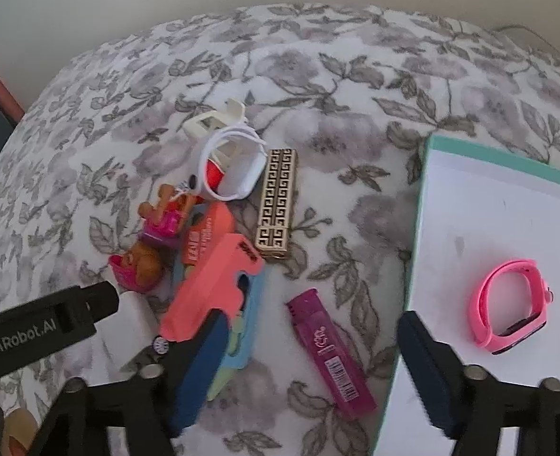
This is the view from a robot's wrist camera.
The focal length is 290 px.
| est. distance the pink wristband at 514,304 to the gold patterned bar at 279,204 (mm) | 174 |
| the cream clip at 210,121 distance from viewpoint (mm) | 235 |
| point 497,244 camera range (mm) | 159 |
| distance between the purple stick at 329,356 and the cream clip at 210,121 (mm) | 204 |
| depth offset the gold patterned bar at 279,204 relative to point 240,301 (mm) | 33 |
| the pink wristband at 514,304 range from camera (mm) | 140 |
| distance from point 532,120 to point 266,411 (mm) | 341 |
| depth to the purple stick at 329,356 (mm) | 152 |
